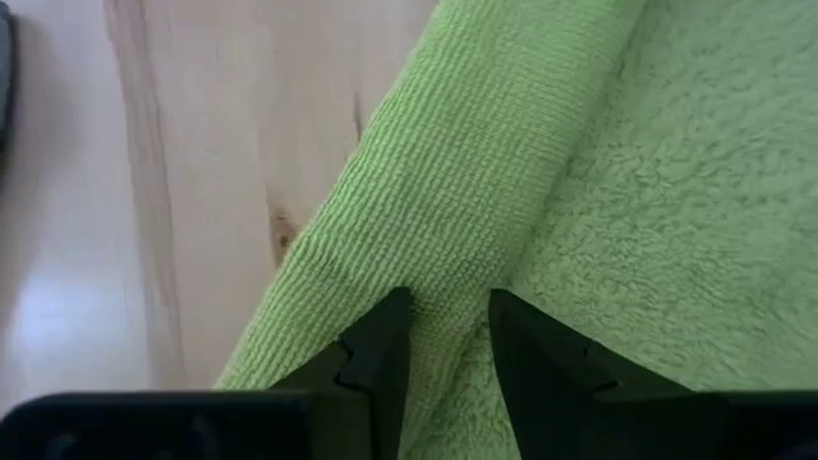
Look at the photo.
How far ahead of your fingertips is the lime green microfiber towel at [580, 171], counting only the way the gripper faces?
0.015m

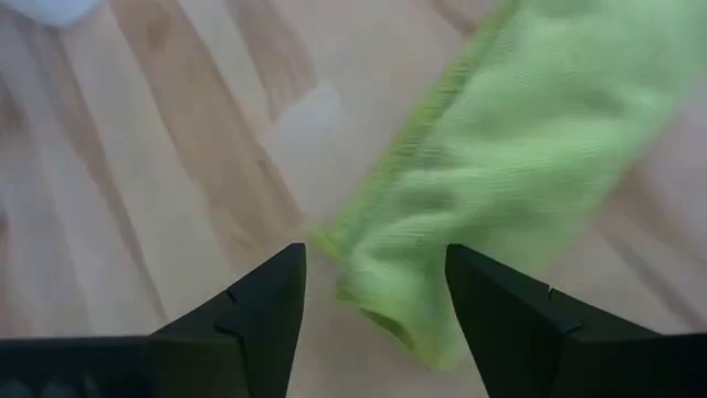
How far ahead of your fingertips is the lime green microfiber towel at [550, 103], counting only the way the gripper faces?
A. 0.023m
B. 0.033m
B.

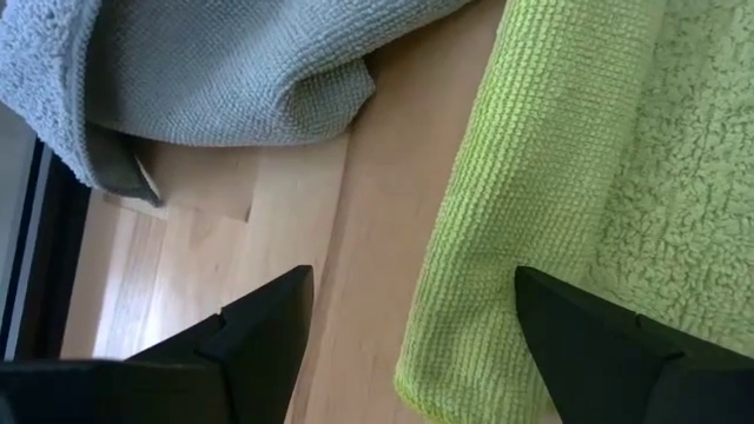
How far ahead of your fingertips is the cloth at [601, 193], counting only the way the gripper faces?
0.006m

